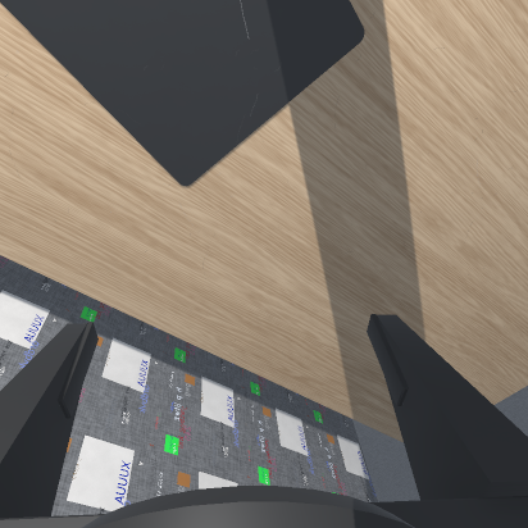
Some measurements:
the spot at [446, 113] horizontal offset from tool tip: 8.5 in to the right.
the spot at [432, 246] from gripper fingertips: 17.2 in.
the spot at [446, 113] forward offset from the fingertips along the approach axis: 12.4 in.
